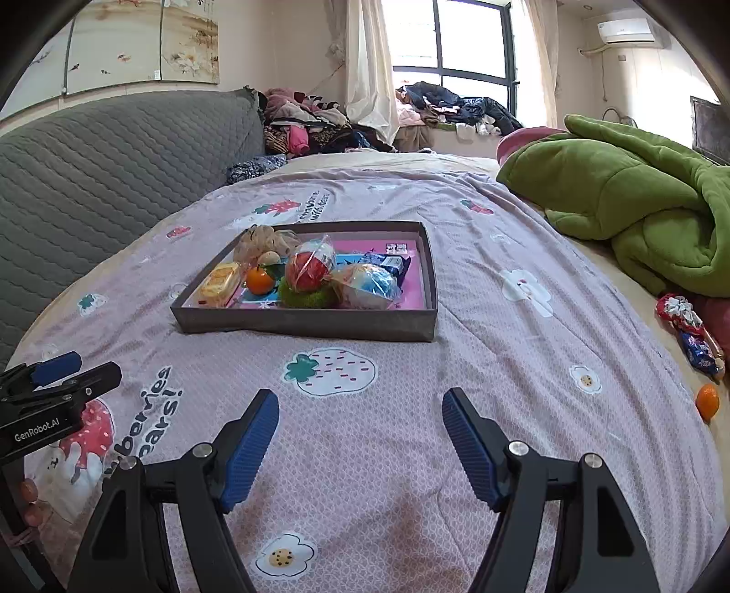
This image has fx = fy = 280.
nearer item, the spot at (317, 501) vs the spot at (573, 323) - The spot at (317, 501)
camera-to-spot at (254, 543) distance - 112 millimetres
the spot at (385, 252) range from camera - 394 millimetres
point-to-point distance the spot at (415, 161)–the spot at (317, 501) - 1340 millimetres
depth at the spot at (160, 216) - 766 millimetres
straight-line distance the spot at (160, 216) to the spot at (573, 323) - 1152 millimetres
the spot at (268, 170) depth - 1196 millimetres
